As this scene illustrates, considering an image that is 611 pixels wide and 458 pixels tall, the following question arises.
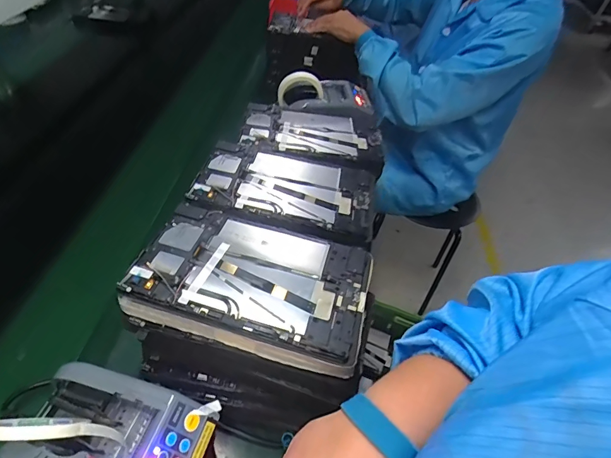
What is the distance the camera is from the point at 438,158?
1141mm

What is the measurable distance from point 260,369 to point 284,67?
0.893 meters

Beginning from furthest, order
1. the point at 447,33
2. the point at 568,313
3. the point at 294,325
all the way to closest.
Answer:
1. the point at 447,33
2. the point at 294,325
3. the point at 568,313

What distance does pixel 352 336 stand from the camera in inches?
15.17

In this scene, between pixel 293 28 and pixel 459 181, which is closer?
pixel 293 28

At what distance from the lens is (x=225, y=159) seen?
0.581 metres

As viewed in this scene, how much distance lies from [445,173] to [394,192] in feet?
0.485

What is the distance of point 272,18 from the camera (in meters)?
1.073

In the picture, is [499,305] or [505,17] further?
[505,17]

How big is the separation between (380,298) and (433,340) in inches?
53.53

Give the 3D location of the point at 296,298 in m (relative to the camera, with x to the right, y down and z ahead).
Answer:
(-0.010, 0.071, 0.412)

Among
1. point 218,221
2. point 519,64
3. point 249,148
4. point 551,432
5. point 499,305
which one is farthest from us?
point 519,64

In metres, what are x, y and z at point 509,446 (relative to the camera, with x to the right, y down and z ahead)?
(0.095, 0.103, 0.198)

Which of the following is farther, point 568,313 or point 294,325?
point 294,325

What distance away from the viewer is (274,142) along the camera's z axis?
0.656 metres

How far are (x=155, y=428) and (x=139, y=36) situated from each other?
1.343 metres

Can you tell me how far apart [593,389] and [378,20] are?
132.0 cm

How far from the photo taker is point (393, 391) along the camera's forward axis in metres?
0.292

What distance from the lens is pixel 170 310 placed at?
15.01 inches

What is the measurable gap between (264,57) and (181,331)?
89.0 centimetres

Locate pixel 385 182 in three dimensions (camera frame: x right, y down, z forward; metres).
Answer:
(0.231, -0.138, 1.201)

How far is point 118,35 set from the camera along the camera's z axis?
1324 millimetres

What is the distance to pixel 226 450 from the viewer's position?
0.473 m
